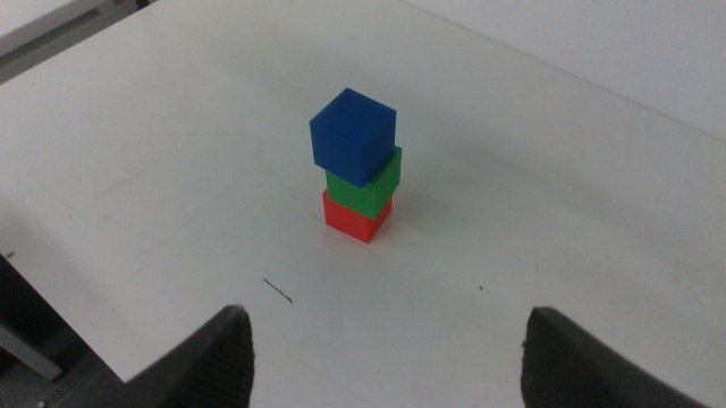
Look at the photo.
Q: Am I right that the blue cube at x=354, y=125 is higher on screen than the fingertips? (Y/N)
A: Y.
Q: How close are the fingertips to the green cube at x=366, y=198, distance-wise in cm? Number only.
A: 33.2
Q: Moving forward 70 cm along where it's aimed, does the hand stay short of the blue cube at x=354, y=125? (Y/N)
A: N.
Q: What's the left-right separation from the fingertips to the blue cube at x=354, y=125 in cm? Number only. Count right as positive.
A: -1.3
